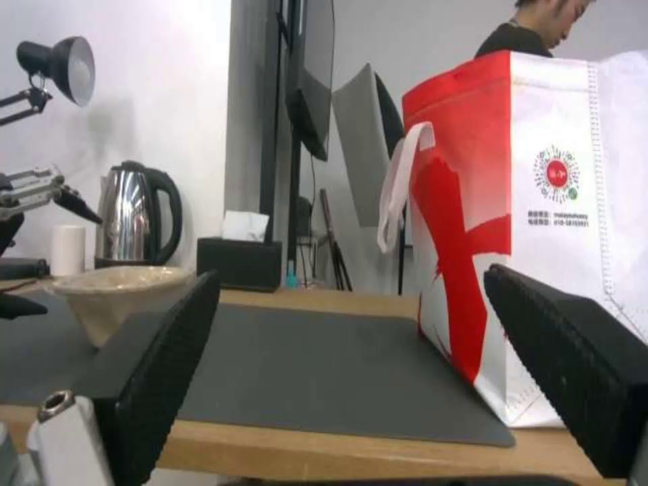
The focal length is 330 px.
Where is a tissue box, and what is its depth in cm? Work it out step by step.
Pixel: (248, 265)
Edge pixels: (197, 261), (281, 268)
Size in the image = √((281 - 197)² + (268 - 261)²) = 84 px
Real size ≈ 21.4 cm
Depth = focal length × real size / size in the image = 330 × 21.4 / 84 = 84.1 cm
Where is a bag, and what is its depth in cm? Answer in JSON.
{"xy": [520, 160], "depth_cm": 33.3}
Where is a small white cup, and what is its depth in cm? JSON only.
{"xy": [66, 258], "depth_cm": 79.6}
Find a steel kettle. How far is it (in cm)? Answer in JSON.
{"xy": [129, 235], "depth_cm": 83.6}
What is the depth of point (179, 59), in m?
0.944
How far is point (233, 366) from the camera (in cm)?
41.8
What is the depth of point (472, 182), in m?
0.356
